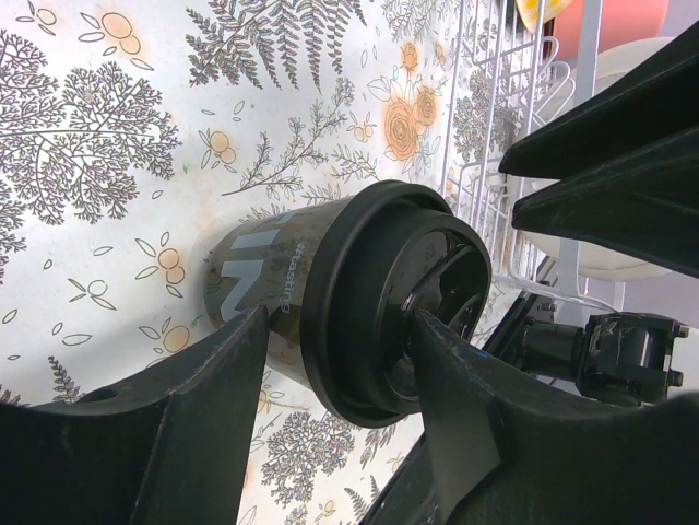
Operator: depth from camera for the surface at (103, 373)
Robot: 17.3 cm.
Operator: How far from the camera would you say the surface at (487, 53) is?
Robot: 40.4 cm.
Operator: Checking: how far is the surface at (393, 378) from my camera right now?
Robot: 13.6 cm.
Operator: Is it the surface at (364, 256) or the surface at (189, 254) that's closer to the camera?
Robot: The surface at (364, 256).
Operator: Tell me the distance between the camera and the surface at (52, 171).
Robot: 15.6 cm.
